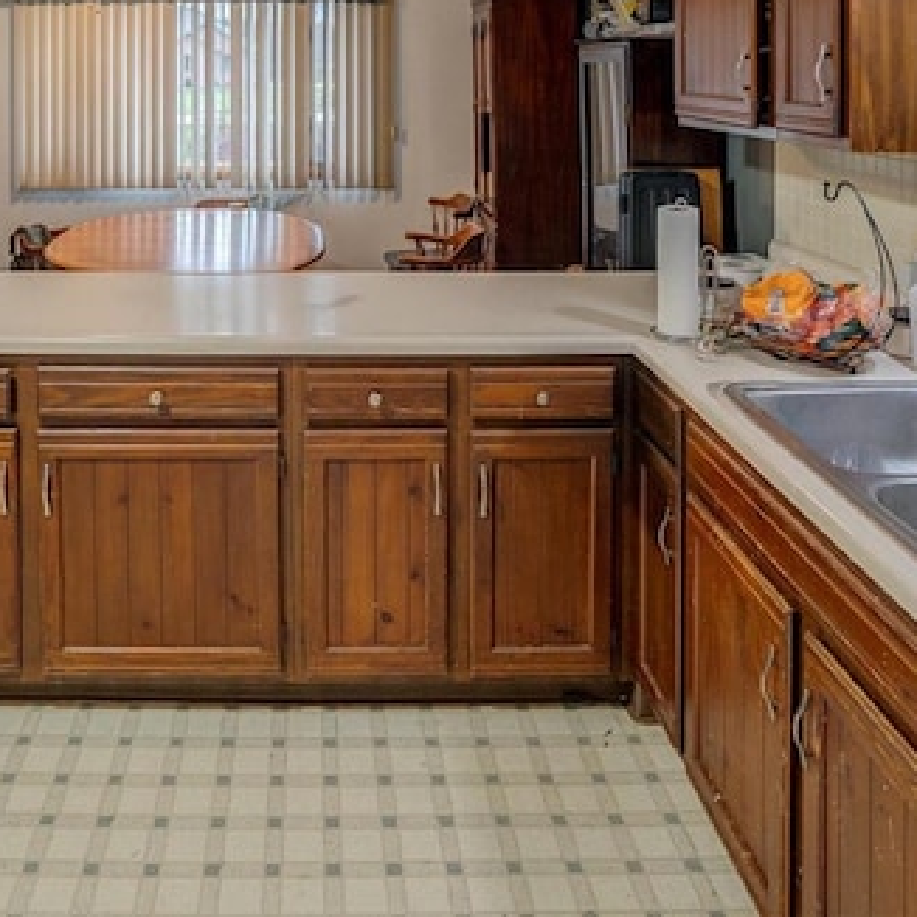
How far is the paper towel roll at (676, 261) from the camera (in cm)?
277.9
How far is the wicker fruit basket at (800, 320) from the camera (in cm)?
255.9
